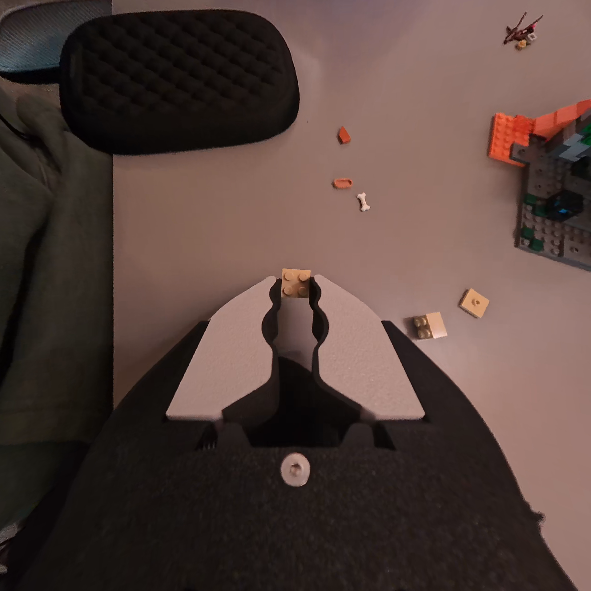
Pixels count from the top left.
Is distance camera to the surface at (336, 238) smaller than 0.3 meters? True or false? true
Distance of the surface at (334, 271) from the lens? [meters] Number only. 0.184
Could you check if the surface at (420, 315) is closer to the camera than 0.072 meters? True or false? false
